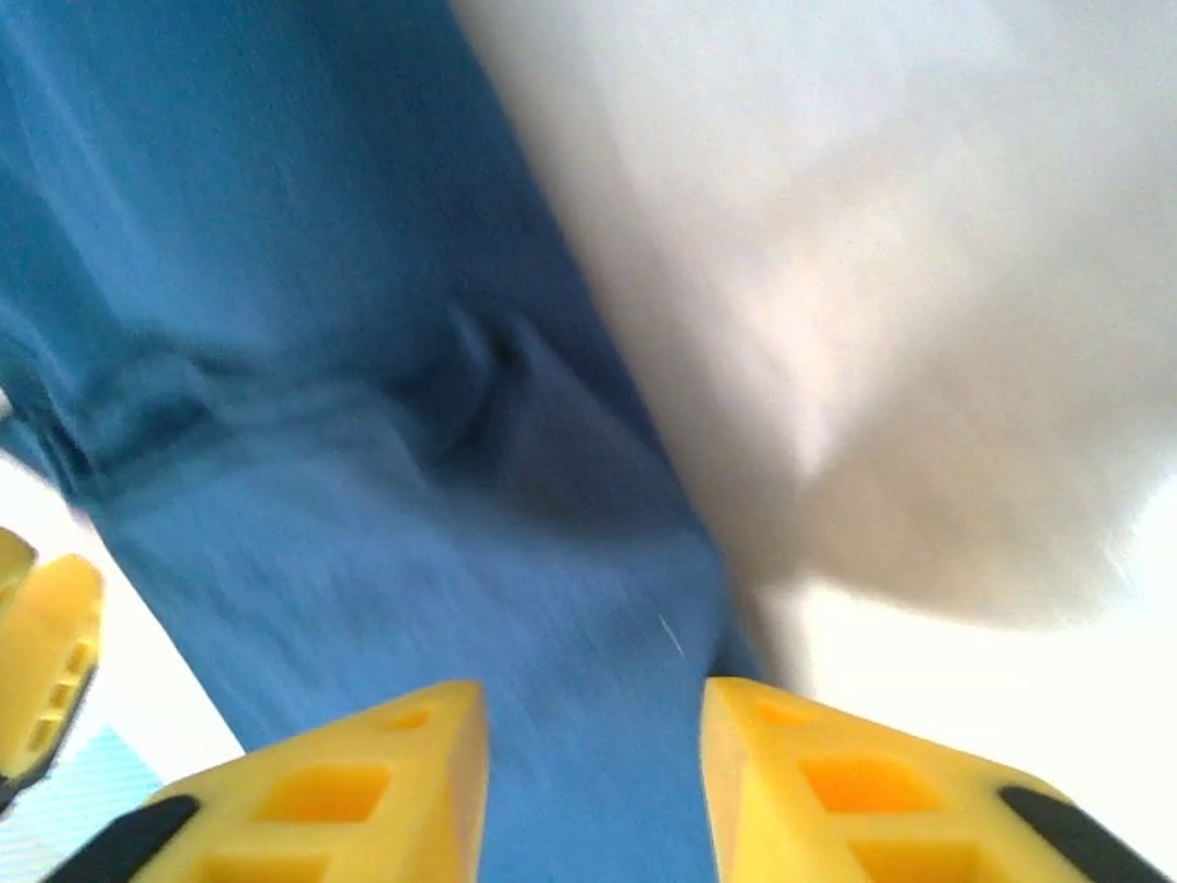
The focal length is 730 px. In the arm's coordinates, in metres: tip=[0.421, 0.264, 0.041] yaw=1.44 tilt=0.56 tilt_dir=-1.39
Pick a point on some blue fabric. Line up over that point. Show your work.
Blue fabric: pixel (308, 357)
Going straight down, the gripper lands at: (655, 620)
Gap right in the picture: about -0.059 m
Gap up in the picture: about 0.030 m
Picture right, in the arm's axes = (cos(yaw), sin(yaw)) = (cos(1.44), sin(1.44)) = (0.130, 0.991)
Picture up, in the arm's axes = (-sin(yaw), cos(yaw)) = (-0.991, 0.130)
Move = gap right * picture right + gap up * picture up = -0.059 * (0.130, 0.991) + 0.030 * (-0.991, 0.130) = (-0.037, -0.055) m
Target = tip + move = (0.421, 0.264) + (-0.037, -0.055) = (0.384, 0.209) m
Distance to move = sqrt((-0.037)^2 + (-0.055)^2) = 0.066 m
Lined up already (within 0.02 m)? 0.066 >= 0.02, so no
